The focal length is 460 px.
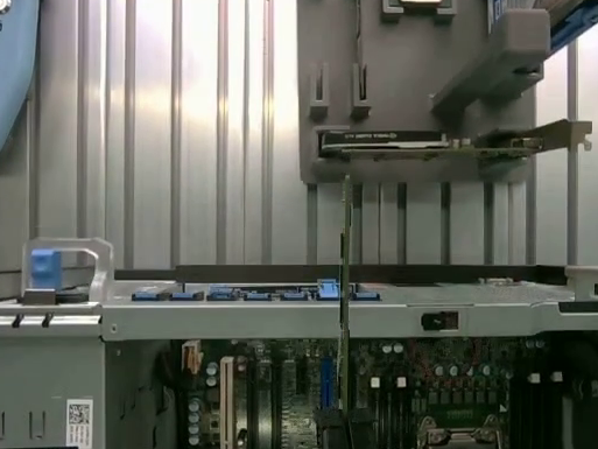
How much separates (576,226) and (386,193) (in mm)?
180

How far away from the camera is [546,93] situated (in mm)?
416

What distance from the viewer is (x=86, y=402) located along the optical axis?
9.20 inches

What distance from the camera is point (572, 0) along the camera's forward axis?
0.946 feet

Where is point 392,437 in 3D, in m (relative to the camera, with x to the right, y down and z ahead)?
(0.079, 0.181, 0.374)

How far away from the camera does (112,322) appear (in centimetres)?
23.2

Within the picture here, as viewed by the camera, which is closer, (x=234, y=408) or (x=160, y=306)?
(x=160, y=306)

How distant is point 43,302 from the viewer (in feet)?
0.78

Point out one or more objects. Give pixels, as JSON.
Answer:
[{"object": "ram", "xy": [347, 271]}]

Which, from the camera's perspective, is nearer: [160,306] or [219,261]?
[160,306]

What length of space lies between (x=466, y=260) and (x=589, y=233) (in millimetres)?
119

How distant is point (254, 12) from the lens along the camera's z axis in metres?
0.41

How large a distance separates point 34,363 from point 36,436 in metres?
0.04

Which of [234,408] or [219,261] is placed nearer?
[234,408]

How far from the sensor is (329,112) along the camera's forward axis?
1.313ft

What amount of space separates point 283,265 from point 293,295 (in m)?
0.13

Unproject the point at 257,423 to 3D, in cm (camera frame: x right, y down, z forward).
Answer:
(-3.5, 16.6, 37.3)

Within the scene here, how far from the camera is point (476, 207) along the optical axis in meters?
0.41
